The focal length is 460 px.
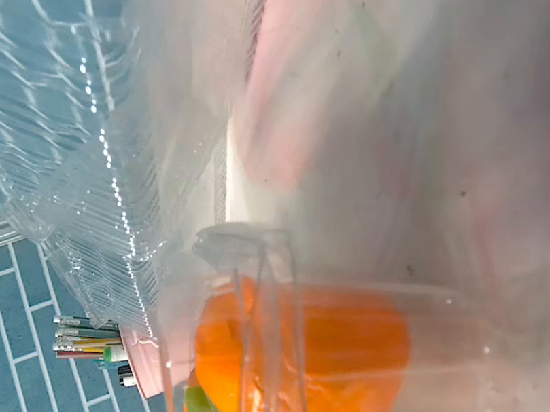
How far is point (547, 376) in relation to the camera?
0.372 ft

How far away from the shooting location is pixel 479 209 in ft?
0.40

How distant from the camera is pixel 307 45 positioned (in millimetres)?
180

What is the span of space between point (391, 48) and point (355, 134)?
3.2cm

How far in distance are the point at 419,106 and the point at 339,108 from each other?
4.1cm

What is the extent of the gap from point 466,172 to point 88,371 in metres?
0.63

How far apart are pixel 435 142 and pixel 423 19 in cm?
2.8

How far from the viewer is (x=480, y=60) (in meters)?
0.11

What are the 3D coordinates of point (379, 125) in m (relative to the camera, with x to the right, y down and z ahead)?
(0.030, -0.021, 0.152)

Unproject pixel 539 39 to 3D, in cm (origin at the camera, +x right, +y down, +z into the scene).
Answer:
(4.7, -2.7, 9.9)

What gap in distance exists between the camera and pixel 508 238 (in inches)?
4.54

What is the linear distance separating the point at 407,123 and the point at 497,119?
0.03 meters

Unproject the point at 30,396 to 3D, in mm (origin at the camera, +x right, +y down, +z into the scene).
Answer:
(-352, 254, 588)

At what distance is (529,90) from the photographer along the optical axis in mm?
103

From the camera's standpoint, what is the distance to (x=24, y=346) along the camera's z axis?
609 mm

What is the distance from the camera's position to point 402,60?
136 mm

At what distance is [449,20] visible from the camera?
0.12 m
